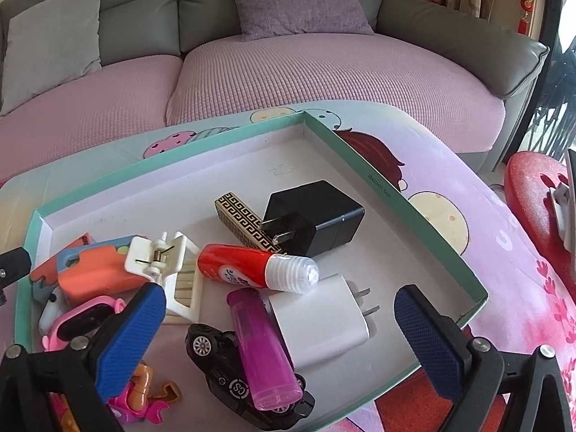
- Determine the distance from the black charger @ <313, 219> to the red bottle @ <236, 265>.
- around 4.8 centimeters
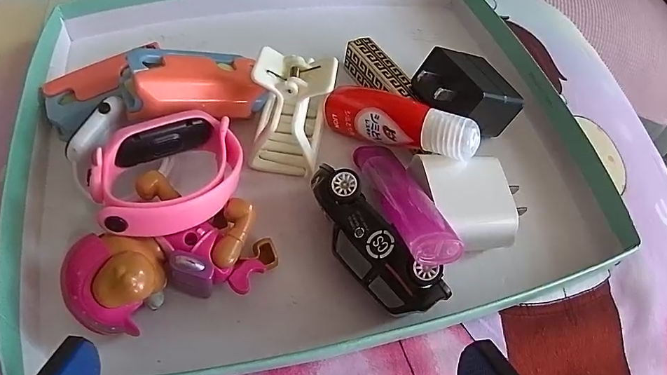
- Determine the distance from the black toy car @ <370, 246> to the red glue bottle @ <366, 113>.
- around 6.8 centimeters
